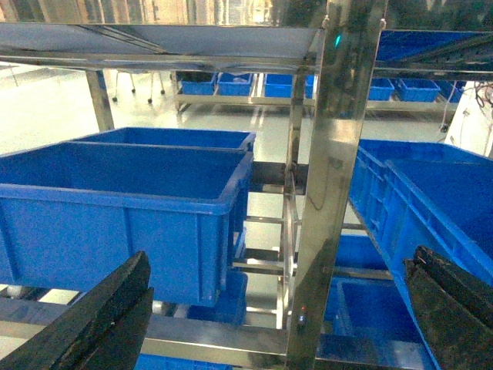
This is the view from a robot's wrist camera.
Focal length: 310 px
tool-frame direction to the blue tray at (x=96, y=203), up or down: down
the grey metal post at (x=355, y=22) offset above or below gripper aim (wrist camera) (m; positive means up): 0.063
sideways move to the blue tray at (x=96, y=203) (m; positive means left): 0.213
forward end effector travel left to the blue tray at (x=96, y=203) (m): 0.270
